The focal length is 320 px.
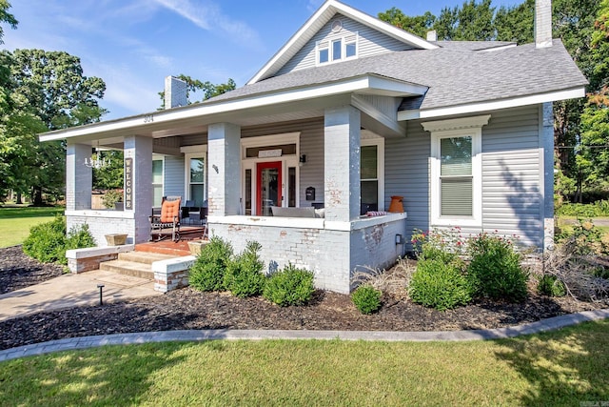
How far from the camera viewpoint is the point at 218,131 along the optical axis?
636cm

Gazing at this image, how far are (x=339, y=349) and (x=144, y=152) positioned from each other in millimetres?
6933

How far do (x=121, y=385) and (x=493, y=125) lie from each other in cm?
772

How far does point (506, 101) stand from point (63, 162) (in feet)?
129

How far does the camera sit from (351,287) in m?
5.01

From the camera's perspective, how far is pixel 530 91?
566cm

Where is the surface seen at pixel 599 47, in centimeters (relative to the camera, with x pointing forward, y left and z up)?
(2192, -2026, 1074)

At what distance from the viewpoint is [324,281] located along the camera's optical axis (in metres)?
5.23

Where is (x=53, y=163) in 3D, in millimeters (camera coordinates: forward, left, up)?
(31953, 25143, 4008)

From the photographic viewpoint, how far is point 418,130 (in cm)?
768

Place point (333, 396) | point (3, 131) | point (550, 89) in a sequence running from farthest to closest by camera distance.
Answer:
point (3, 131) → point (550, 89) → point (333, 396)

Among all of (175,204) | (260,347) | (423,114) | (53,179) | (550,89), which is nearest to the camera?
(260,347)

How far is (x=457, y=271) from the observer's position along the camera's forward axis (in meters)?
4.99

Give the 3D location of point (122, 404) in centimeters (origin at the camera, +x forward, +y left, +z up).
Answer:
(249, 142, -157)

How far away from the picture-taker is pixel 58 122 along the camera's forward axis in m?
32.2

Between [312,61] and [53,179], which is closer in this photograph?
[312,61]

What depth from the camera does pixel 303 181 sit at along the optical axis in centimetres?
920

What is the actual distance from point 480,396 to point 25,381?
392 cm

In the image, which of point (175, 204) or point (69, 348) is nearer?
point (69, 348)

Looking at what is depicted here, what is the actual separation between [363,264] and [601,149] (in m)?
27.3

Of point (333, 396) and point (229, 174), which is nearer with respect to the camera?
point (333, 396)

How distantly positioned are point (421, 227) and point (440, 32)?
2988 cm

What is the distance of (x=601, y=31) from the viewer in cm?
1969
